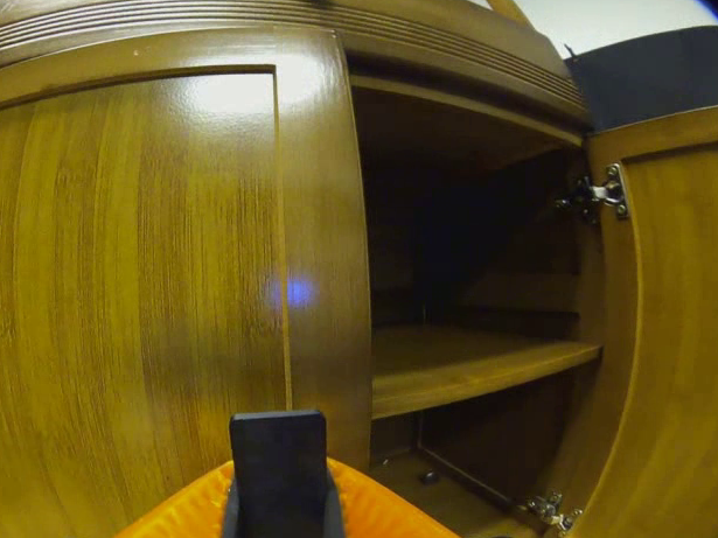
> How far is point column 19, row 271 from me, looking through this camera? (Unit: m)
0.099 m
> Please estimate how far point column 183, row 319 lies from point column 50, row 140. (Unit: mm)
104 mm
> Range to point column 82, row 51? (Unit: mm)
105 mm
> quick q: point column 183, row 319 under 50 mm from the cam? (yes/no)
No
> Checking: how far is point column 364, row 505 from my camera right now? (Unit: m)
0.090 m
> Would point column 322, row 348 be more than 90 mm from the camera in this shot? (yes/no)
Yes
